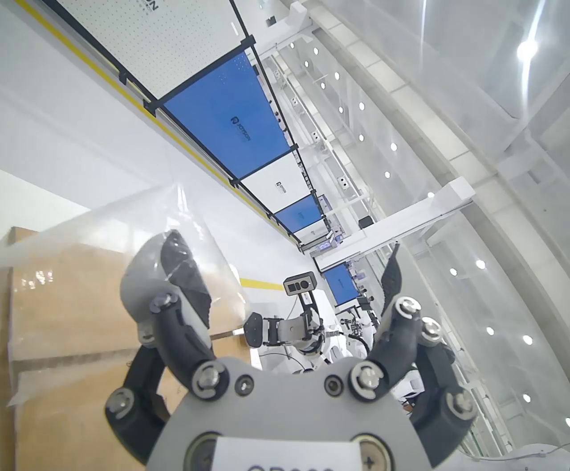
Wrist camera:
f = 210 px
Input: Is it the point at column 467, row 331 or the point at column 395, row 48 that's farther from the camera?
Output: the point at column 467, row 331
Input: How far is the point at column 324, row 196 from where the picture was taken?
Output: 6.59 meters
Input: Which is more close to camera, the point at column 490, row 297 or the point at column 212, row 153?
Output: the point at column 212, row 153
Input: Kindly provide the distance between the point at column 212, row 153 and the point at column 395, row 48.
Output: 5.34 meters
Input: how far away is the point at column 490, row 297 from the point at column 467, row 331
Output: 1.33 meters
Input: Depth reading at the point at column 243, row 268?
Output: 2.37 meters
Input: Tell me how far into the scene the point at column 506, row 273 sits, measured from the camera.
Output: 4.61 meters
